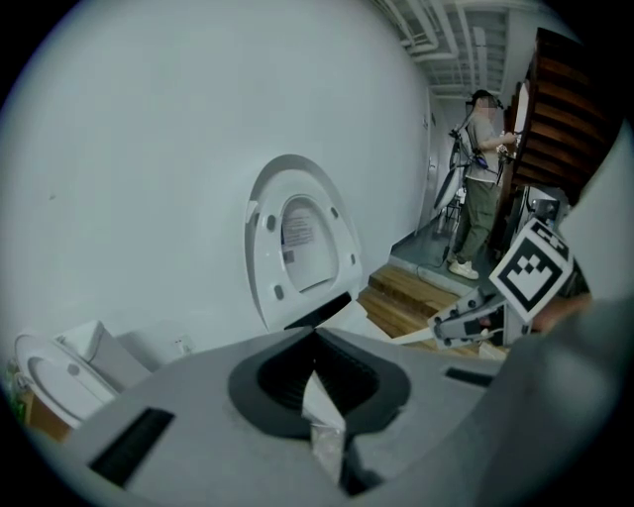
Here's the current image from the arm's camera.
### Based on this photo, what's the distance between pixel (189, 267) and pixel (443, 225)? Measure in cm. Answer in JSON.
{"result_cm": 407.6}

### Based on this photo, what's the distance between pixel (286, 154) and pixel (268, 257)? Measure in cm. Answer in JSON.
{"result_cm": 29.6}

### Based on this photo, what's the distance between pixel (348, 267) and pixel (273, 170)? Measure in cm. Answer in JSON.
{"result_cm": 39.5}

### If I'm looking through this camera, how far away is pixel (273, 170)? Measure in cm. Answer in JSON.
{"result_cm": 39.1}

